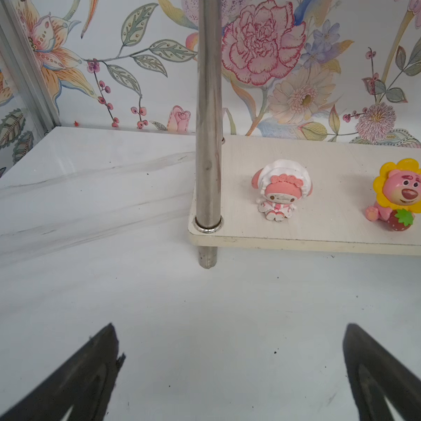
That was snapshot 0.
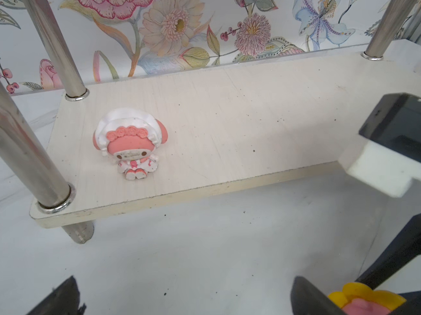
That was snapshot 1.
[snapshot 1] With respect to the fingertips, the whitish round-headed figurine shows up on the left side of the frame.
